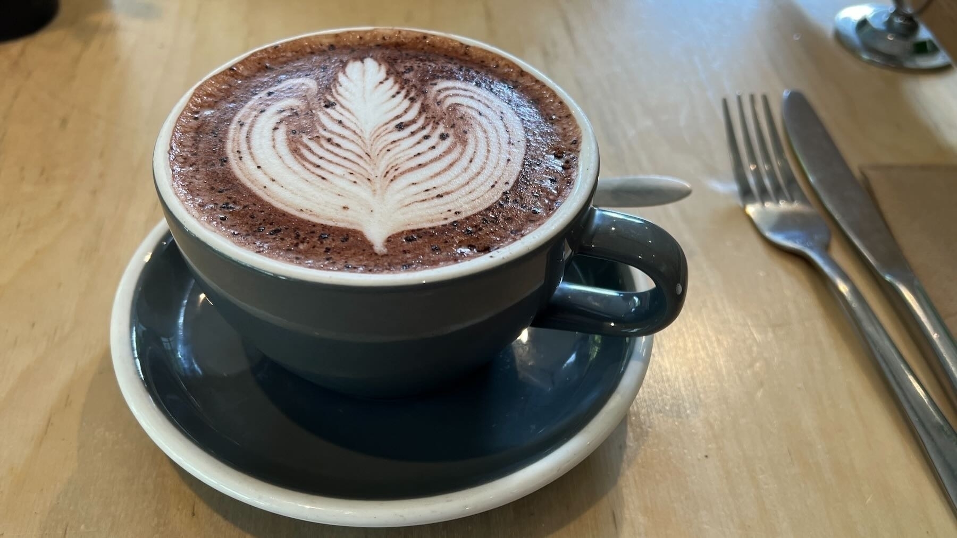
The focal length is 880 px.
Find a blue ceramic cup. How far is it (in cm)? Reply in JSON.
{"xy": [433, 300], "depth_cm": 19.5}
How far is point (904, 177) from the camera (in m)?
0.32
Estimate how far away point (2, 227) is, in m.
0.29
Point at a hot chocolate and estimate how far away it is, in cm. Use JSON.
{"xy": [373, 150], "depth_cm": 23.3}
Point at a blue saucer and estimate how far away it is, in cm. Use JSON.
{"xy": [350, 425], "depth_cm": 22.8}
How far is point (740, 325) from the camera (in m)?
0.28
